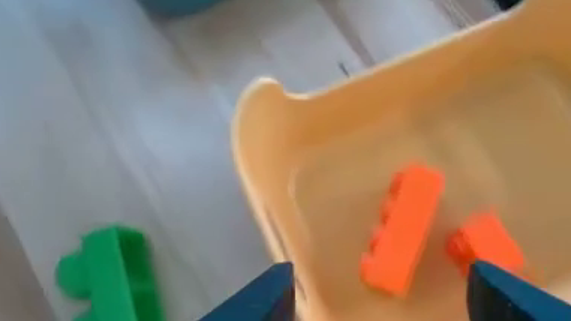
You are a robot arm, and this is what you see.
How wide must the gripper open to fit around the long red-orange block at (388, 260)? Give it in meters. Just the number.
0.024

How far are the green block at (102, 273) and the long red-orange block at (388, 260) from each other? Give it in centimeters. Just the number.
14.1

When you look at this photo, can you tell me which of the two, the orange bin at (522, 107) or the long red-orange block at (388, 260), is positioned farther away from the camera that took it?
orange bin

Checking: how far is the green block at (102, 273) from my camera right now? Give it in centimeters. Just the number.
23.6

